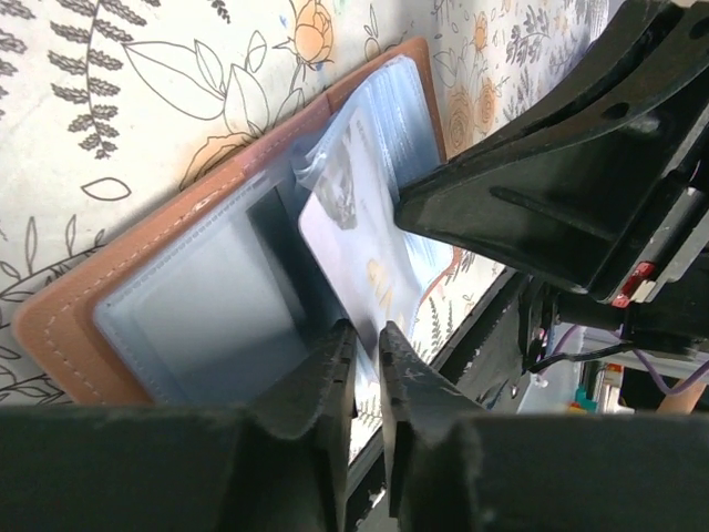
Work out whether the spot at x=502, y=101 or the spot at x=2, y=349 is the more distant one. Use a full sentence.
Of the two, the spot at x=502, y=101 and the spot at x=2, y=349, the farther is the spot at x=502, y=101.
How far away does the spot at x=83, y=361 sit from the point where this was shot? Use a full sentence.
As far as I can tell, the spot at x=83, y=361 is 92 mm from the camera.
Of the spot at x=619, y=196 and the spot at x=289, y=316, which one is farther from the camera? Use a full sentence.
For the spot at x=289, y=316 versus the spot at x=619, y=196, the deeper object is the spot at x=619, y=196.
How much distance lies between the spot at x=619, y=196 and the spot at x=289, y=316, point to point? Reply in plain English.
Straight-line distance, the spot at x=619, y=196 to the spot at x=289, y=316: 121 mm.
